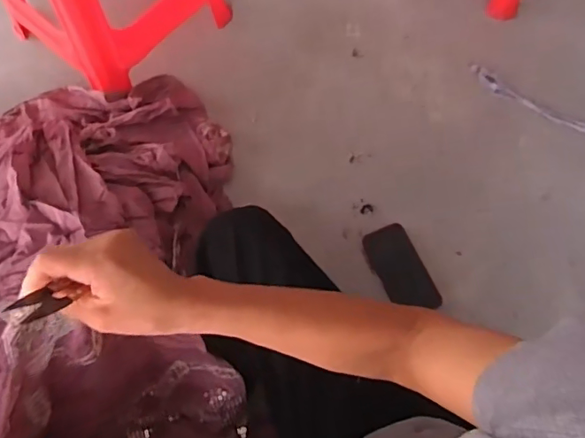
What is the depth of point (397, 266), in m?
0.924
